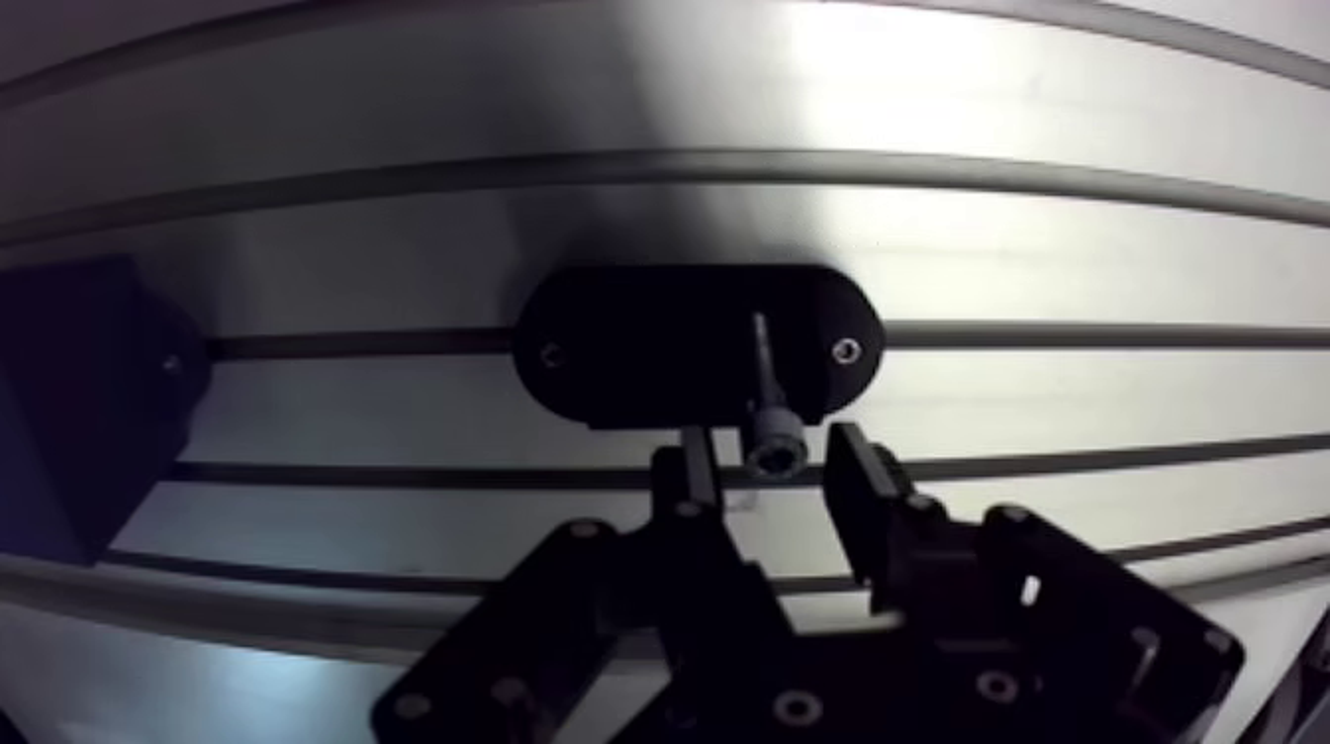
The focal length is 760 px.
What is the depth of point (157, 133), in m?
0.188
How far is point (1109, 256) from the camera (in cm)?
20.0
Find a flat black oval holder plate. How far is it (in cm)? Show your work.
Location: (634, 347)
Edge pixels: (511, 347), (883, 347)
Size in pixels = 883 - 511 = 372 px
Physical size: about 10.4 cm
Distance from the camera = focal length * physical size / size in pixels = 760 * 10.4 / 372 = 21.2 cm
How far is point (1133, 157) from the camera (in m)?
0.184
